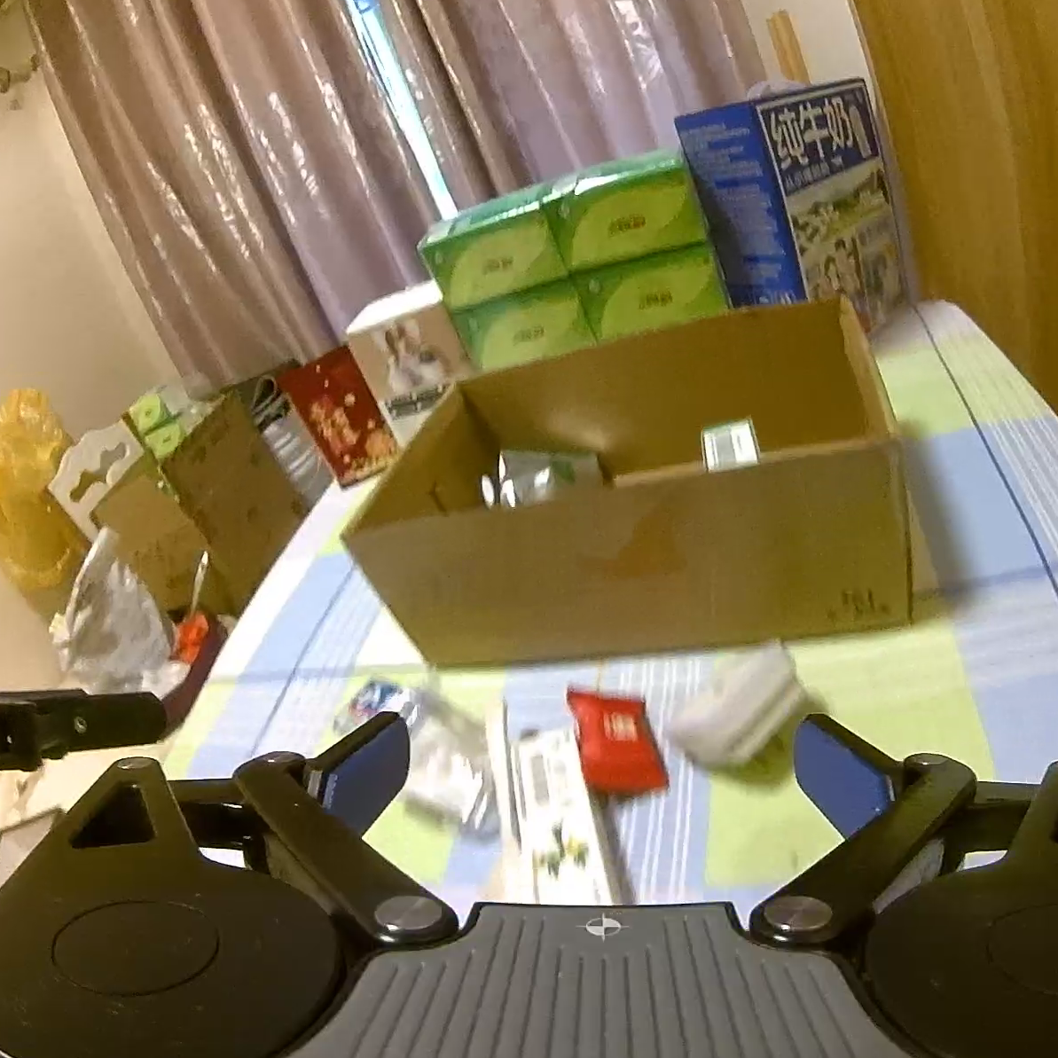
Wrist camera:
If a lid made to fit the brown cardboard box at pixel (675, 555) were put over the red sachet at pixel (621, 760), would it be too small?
No
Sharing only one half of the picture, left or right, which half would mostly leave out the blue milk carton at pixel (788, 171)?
Left
